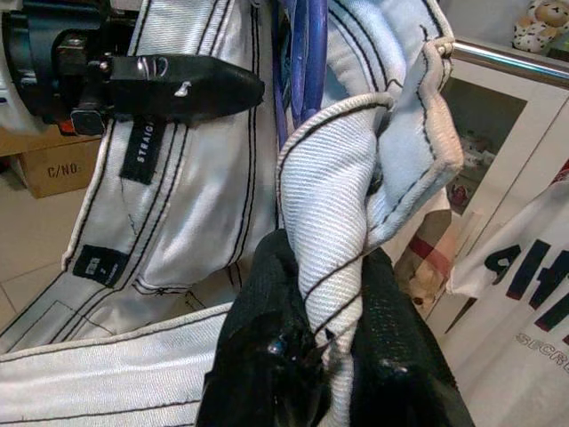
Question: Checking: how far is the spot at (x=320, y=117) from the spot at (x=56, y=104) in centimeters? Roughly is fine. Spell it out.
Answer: seventeen centimetres

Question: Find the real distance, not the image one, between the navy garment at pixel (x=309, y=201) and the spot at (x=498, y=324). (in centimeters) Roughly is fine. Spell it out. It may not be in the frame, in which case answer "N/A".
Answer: N/A

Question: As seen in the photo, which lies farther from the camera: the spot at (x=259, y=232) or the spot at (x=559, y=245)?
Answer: the spot at (x=559, y=245)

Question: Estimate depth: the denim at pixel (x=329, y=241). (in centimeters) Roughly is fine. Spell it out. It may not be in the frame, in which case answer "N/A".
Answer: six centimetres

